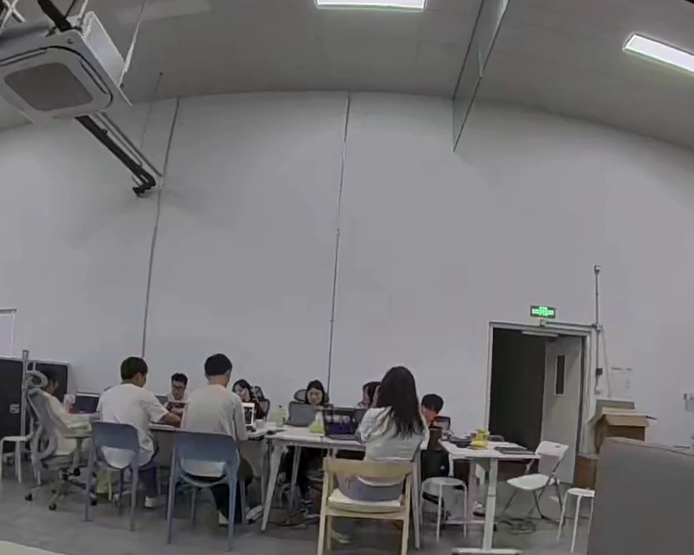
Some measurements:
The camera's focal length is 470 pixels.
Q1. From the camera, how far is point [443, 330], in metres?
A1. The camera is 6.138 metres from point [443, 330].

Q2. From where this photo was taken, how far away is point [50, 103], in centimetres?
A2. Approximately 343.2 centimetres.

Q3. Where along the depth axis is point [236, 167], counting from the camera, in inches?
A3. Roughly 267.5 inches from the viewpoint.

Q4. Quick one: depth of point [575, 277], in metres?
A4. It's about 6.324 metres away.

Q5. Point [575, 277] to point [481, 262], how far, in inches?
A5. It's about 55.4 inches.

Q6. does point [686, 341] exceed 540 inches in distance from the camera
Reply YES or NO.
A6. NO

